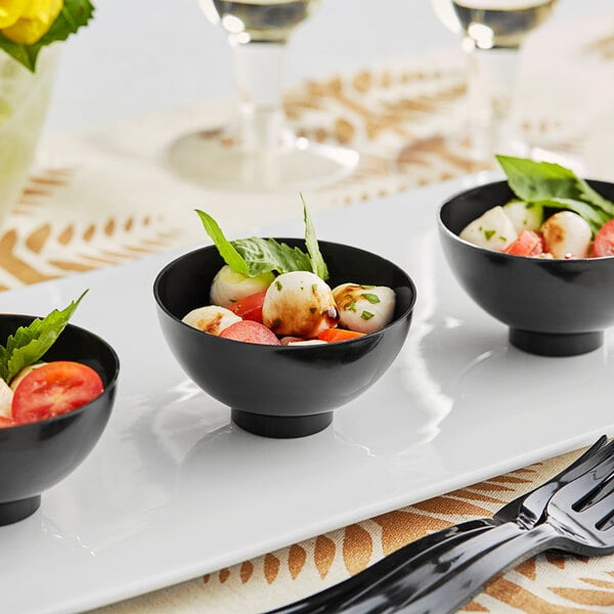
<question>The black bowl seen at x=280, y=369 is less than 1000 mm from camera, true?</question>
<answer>yes</answer>
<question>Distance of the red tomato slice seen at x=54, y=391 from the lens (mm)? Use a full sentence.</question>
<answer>From the viewpoint of this photo, the red tomato slice seen at x=54, y=391 is 458 mm away.</answer>
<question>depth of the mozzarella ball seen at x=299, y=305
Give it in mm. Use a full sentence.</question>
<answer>From the look of it, the mozzarella ball seen at x=299, y=305 is 499 mm from the camera.</answer>
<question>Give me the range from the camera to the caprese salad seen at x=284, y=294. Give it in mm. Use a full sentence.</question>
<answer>From where the picture was taken, the caprese salad seen at x=284, y=294 is about 500 mm away.</answer>
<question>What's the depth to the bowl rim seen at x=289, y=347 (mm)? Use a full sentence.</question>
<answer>The bowl rim seen at x=289, y=347 has a depth from the camera of 482 mm.</answer>
